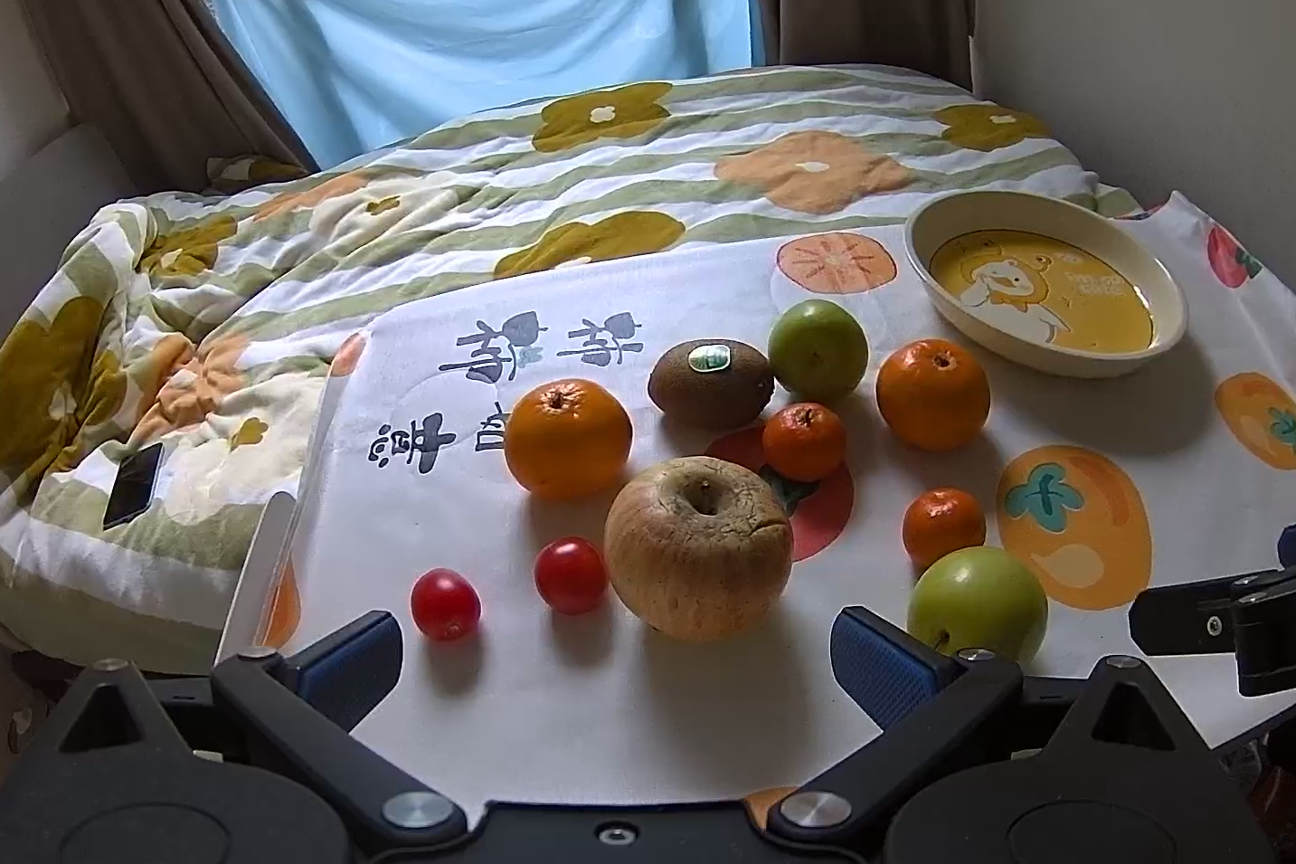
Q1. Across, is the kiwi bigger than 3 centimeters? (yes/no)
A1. yes

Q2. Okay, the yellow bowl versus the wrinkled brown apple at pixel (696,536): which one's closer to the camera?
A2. wrinkled brown apple

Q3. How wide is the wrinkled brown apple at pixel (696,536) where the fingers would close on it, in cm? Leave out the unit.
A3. 6.9

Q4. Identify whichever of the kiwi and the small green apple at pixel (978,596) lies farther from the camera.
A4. kiwi

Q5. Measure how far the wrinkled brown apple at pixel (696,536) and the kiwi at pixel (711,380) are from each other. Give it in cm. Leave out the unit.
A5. 11.7

